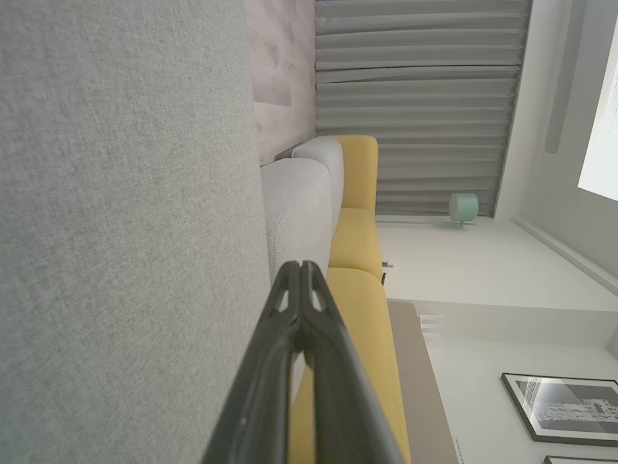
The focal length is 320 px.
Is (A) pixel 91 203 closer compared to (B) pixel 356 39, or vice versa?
(A) pixel 91 203

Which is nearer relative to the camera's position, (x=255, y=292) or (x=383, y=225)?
(x=255, y=292)

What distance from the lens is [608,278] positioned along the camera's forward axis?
7.054ft

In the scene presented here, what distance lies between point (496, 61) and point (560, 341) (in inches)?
104.62

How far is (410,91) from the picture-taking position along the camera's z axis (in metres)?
3.321

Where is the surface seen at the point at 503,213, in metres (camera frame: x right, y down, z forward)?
(2.167, -0.204, 3.545)

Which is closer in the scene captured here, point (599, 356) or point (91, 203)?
point (91, 203)

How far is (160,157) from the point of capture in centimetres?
17.8

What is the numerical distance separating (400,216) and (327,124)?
52.66 inches

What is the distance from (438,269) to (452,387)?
3.178 ft

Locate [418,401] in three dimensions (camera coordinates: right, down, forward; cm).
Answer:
(45.9, 70.7, 128.5)

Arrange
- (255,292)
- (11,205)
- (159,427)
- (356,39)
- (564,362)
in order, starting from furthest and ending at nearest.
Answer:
(356,39), (564,362), (255,292), (159,427), (11,205)

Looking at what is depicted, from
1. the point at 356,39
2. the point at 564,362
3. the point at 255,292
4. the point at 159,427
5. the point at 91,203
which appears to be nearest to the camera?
the point at 91,203

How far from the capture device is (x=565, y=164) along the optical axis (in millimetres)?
2839

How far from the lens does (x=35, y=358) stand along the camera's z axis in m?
0.106

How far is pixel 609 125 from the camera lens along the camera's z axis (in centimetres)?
245.2

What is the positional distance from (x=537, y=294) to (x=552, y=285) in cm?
21.7

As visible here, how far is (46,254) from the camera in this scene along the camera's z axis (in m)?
0.111

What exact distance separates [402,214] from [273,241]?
3.348m

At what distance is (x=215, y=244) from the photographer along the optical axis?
0.807 ft

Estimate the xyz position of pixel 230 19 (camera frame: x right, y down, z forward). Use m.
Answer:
(-0.073, -0.198, 0.293)

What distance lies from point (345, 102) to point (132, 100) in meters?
3.569

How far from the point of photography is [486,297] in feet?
6.641
